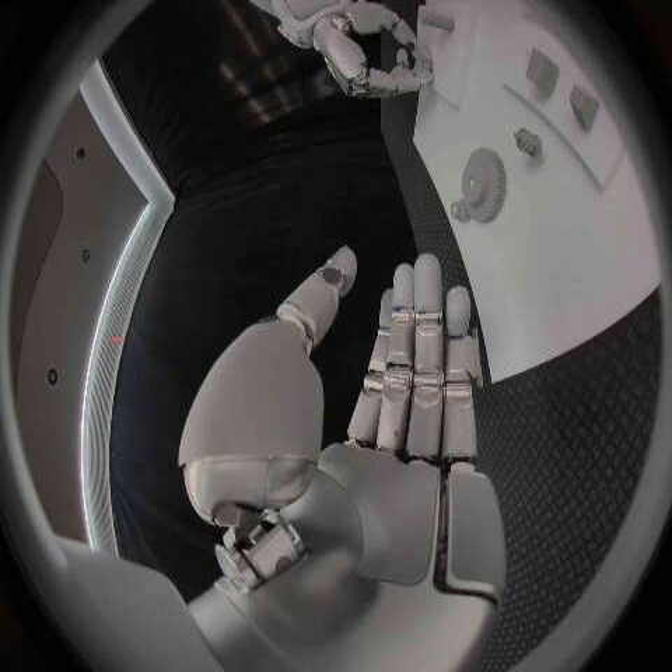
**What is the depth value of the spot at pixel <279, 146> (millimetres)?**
about 1136 millimetres

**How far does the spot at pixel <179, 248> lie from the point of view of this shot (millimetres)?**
about 1067 millimetres

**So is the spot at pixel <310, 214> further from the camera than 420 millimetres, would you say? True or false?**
true

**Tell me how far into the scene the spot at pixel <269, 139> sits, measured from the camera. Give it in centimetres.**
about 113.6 centimetres

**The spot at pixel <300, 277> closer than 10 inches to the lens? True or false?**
false

